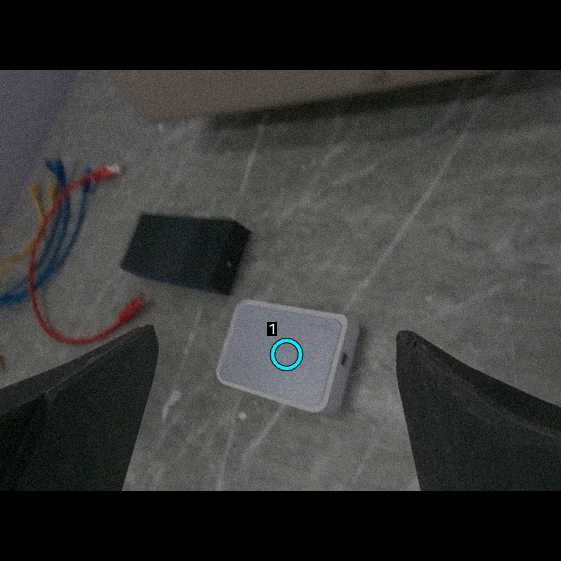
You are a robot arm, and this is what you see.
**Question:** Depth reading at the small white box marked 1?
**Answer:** 32.9cm.

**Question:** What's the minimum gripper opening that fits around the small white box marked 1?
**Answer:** Somewhere near 7.1cm.

